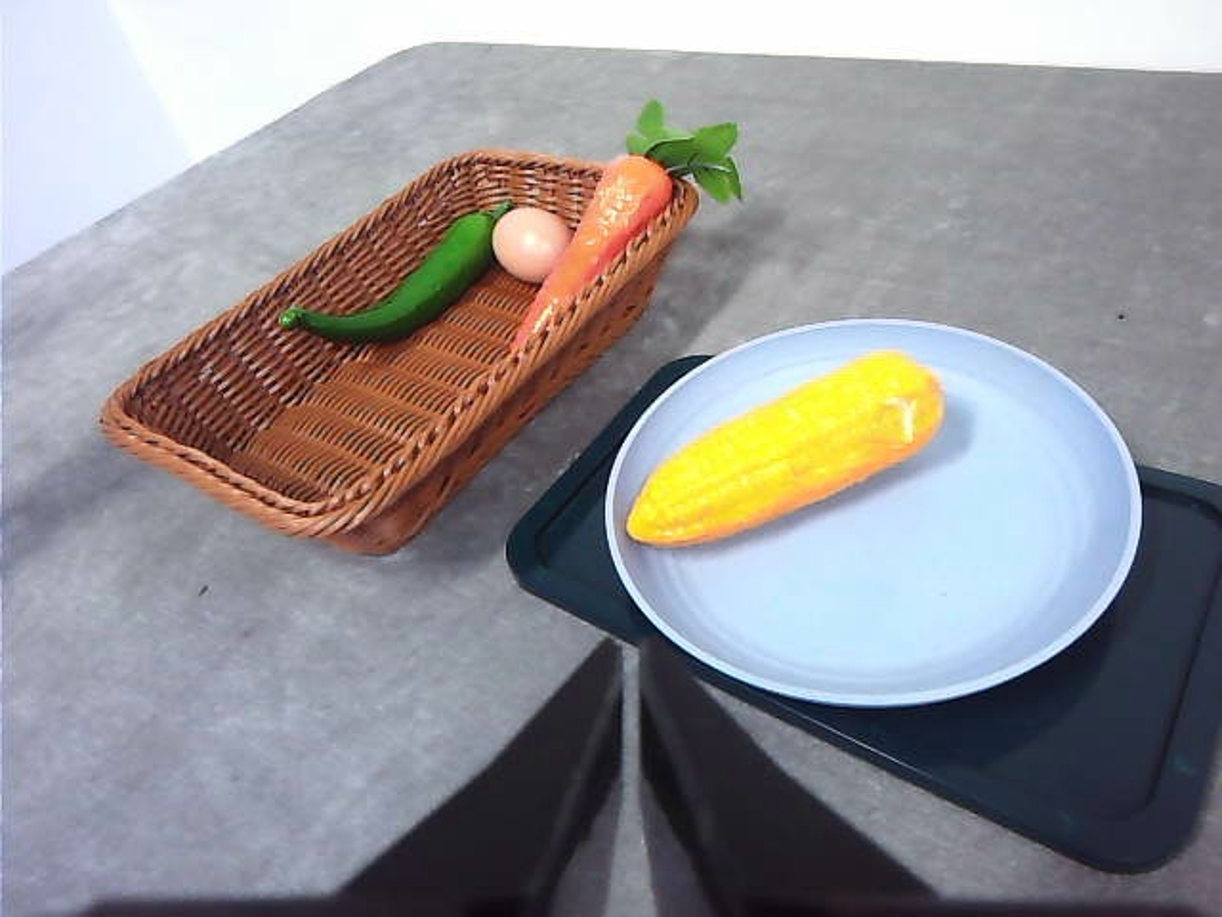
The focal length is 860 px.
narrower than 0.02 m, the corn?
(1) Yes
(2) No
2
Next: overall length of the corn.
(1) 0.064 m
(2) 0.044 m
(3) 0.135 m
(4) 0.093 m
3
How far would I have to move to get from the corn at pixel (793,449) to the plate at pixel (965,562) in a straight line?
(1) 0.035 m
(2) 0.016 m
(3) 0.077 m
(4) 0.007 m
3
